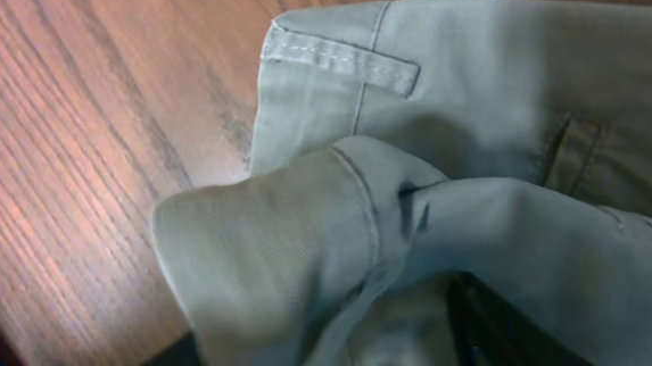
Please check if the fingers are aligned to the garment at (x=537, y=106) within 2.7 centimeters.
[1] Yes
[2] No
[2]

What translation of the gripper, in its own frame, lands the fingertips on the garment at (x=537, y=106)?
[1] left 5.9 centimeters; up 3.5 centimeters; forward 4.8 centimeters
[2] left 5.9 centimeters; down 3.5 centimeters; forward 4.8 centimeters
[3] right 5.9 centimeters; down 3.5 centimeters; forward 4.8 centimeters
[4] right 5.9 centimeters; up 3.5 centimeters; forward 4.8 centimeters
[4]

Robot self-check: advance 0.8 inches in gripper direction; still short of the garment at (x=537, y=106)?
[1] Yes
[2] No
[1]

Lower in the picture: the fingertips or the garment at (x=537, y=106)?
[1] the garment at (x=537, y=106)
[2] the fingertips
[2]

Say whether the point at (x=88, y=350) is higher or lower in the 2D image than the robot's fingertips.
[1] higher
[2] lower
[2]

